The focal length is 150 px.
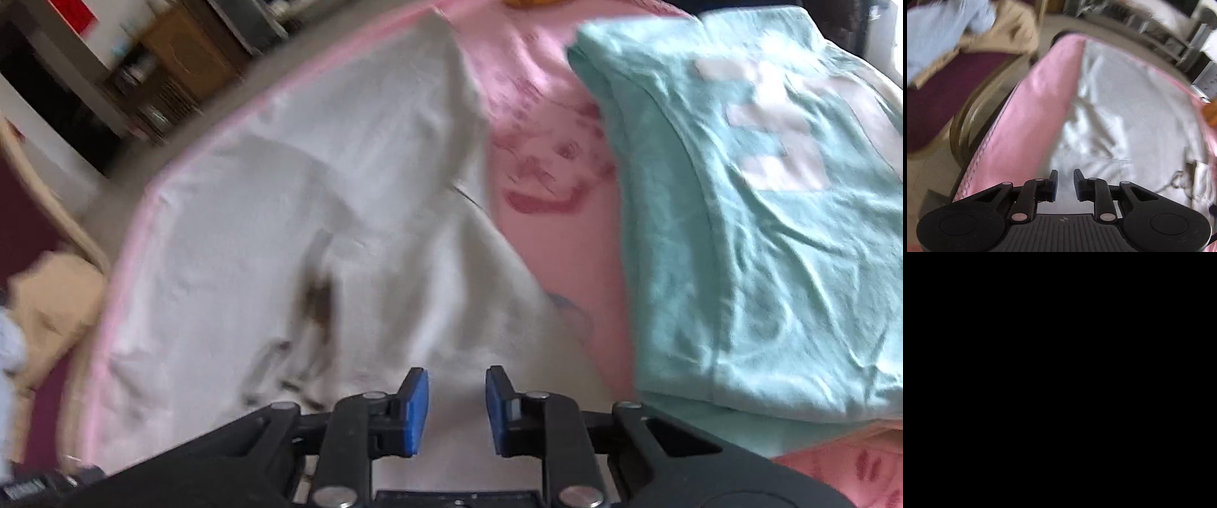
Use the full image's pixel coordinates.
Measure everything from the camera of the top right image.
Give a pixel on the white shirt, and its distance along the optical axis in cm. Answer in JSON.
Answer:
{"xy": [1120, 107], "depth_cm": 26.4}

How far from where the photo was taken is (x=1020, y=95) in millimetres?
242

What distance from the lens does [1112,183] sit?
0.587 feet

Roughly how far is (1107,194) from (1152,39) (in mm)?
2263

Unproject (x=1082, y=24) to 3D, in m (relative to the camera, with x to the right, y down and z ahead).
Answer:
(0.252, -1.313, 1.614)

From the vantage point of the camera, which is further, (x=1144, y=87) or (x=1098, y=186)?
(x=1144, y=87)

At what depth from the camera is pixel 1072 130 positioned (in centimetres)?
21.0

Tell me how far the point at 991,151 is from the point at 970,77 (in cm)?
11.6

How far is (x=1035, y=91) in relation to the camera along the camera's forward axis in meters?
0.253

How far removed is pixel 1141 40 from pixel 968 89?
7.766ft

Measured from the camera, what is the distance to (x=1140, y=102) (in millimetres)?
293

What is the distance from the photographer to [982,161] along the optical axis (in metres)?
0.172

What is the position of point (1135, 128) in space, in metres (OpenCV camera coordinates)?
(0.129, 0.002, 0.243)

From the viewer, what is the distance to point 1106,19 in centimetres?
170.1

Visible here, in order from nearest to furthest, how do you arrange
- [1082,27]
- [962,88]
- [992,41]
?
[962,88]
[992,41]
[1082,27]

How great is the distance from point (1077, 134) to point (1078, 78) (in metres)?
0.139

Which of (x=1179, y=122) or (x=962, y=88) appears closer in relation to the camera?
(x=962, y=88)

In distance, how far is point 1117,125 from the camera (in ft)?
0.774
